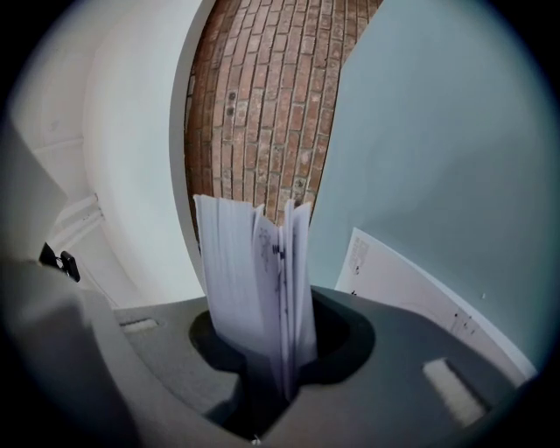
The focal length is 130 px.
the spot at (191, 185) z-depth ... 618 millimeters
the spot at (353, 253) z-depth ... 188 millimeters
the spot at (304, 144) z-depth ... 491 millimeters
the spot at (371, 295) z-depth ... 123 millimeters
